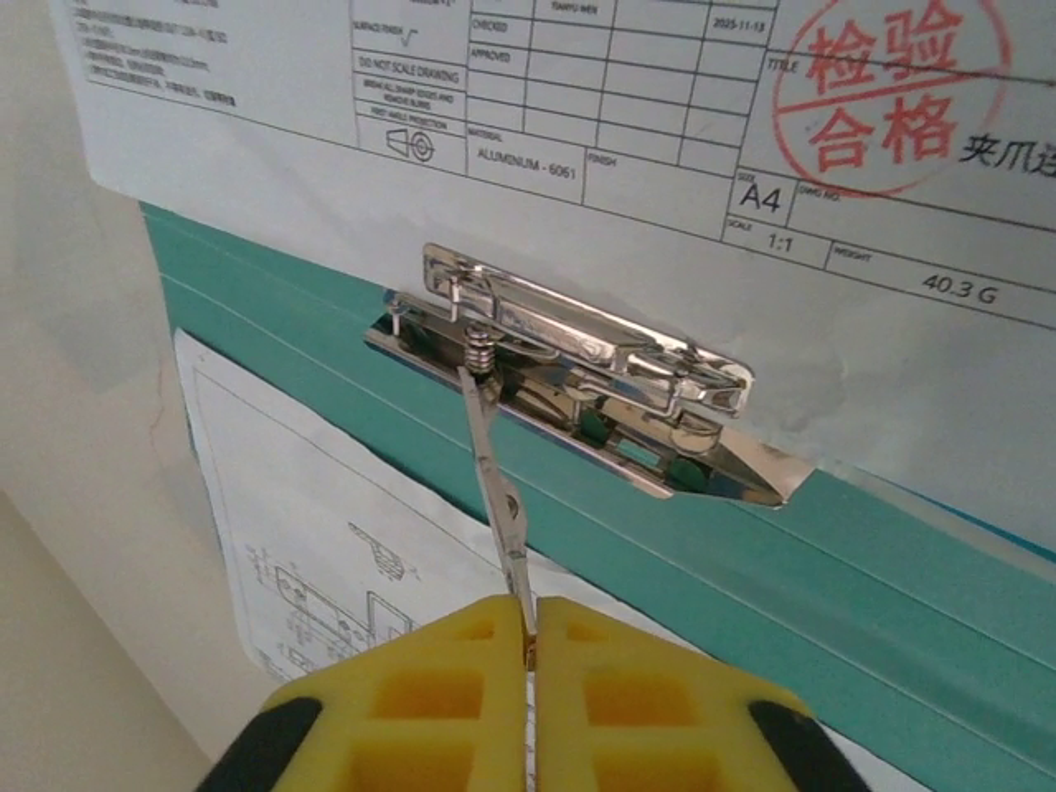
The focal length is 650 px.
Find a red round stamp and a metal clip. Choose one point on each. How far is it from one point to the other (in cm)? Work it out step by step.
Red round stamp: pixel (888, 83), depth ≈ 7.6 cm
Metal clip: pixel (629, 395), depth ≈ 11.8 cm
Difference across the image ≈ 4.4 cm
Depth difference = 11.8 - 7.6 = 4.2 cm
Distance = √(difference across the image² + depth difference²) = √(4.4² + 4.2²) = 6.1 cm
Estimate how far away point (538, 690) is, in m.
0.067
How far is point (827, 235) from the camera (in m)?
0.087
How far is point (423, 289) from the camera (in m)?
0.138
